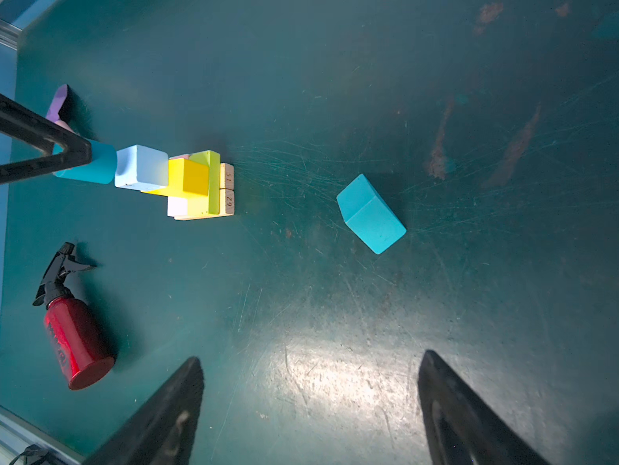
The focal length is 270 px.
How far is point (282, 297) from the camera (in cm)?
25.0
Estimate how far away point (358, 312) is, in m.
0.218
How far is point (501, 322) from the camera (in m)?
0.176
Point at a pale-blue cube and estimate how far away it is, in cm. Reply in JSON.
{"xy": [368, 214], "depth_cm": 19.5}
